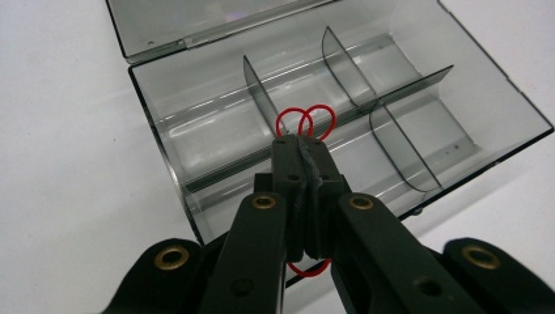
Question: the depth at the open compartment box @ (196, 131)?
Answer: approximately 17.6 cm

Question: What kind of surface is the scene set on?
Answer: Everything is on a plain white surface.

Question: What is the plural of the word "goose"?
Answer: Geese

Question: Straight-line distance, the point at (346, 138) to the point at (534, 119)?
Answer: approximately 9.9 cm

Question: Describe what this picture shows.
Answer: A black gripper holds a thin red looped item over an open, see-through grey plastic box with dividers inside.

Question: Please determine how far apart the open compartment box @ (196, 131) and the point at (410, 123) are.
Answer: approximately 14.0 cm

